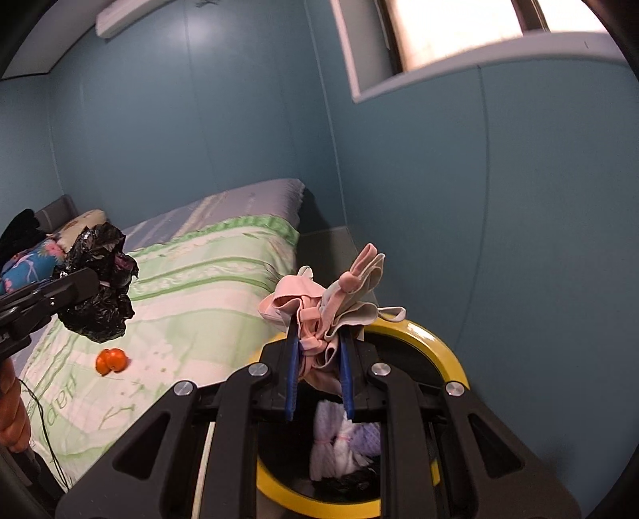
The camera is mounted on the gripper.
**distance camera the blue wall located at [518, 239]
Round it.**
Maybe 0.19 metres.

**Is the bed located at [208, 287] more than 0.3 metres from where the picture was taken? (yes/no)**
yes

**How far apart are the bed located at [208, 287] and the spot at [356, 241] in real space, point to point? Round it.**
It's about 1.12 metres.

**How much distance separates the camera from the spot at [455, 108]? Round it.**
Roughly 0.24 metres.

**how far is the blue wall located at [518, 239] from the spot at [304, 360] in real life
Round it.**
It's about 0.24 metres.

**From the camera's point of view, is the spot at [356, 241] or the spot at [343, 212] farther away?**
Looks like the spot at [343, 212].

